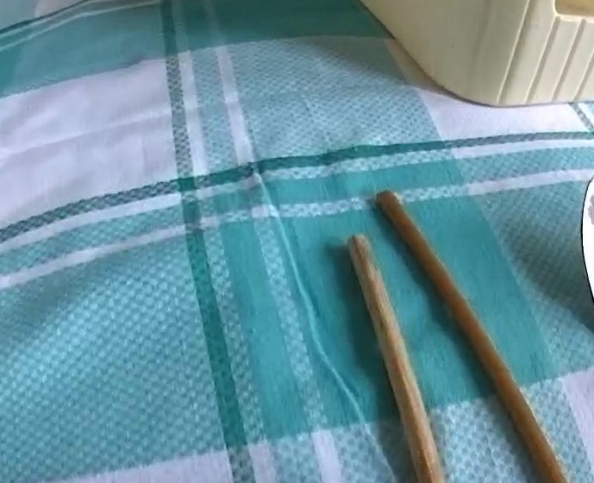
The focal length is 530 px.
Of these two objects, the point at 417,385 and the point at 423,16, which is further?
the point at 423,16

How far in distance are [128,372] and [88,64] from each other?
162mm

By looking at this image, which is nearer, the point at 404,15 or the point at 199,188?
the point at 199,188

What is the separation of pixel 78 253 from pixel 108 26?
0.500ft

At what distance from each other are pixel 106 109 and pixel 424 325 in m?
0.15

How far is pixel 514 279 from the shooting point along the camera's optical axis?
0.16m

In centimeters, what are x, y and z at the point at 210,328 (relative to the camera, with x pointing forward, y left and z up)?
(15.0, 2.5, -2.5)

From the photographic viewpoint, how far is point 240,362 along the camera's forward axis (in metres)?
0.14

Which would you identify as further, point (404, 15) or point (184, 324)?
point (404, 15)

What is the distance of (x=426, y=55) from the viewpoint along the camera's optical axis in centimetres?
22.1

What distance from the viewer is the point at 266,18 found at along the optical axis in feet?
0.83

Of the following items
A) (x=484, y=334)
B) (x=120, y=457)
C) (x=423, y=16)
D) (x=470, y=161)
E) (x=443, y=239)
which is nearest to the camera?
(x=120, y=457)

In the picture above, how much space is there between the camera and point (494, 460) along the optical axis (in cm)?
12.7

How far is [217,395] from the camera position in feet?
0.45

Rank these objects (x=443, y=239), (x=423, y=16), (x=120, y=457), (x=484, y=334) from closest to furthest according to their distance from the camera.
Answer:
(x=120, y=457)
(x=484, y=334)
(x=443, y=239)
(x=423, y=16)

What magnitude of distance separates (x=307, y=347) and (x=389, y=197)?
0.198 ft

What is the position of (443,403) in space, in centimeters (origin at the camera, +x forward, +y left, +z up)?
(13.7, -4.1, -4.3)

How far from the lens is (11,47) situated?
25.4 cm

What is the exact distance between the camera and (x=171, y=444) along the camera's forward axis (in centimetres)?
12.8

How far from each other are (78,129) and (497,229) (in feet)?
0.54

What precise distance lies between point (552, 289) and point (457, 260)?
3.4cm

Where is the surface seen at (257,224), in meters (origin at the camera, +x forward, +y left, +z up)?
(0.172, 0.013, 0.006)

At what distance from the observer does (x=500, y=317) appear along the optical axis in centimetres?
15.4
